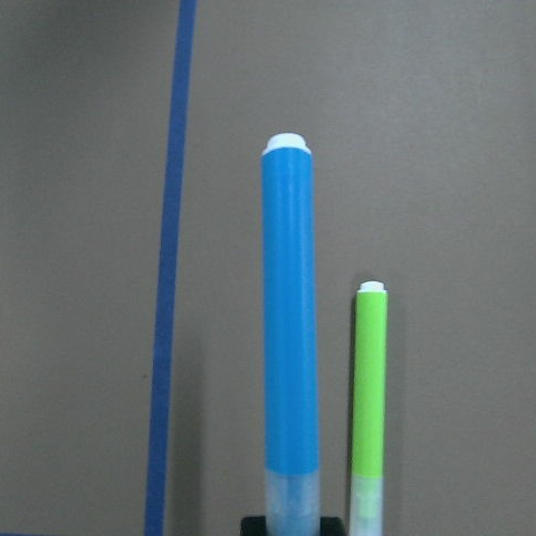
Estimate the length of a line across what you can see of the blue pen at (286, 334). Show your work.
Physical size ≈ 1.4 cm
Opposite edges: (264, 335), (315, 334)
Size in pixels = sqrt((315 - 264)^2 + (335 - 334)^2) = 51 px
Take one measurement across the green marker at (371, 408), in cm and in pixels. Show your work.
Physical size ≈ 1.7 cm
Opposite edges: (351, 408), (385, 409)
Size in pixels = sqrt((385 - 351)^2 + (409 - 408)^2) = 34 px
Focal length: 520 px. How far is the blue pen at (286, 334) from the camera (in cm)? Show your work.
Distance = focal length * physical size / size in pixels = 520 * 1.4 / 51 = 14.3 cm
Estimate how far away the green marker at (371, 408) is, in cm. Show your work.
Distance = focal length * physical size / size in pixels = 520 * 1.7 / 34 = 26.0 cm
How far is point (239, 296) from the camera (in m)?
0.284
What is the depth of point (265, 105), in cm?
30.2
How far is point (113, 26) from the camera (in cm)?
31.4
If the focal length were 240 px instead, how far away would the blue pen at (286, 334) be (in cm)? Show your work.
Distance = focal length * physical size / size in pixels = 240 * 1.4 / 51 = 6.6 cm
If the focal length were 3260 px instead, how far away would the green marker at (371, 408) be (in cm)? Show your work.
Distance = focal length * physical size / size in pixels = 3260 * 1.7 / 34 = 163.0 cm
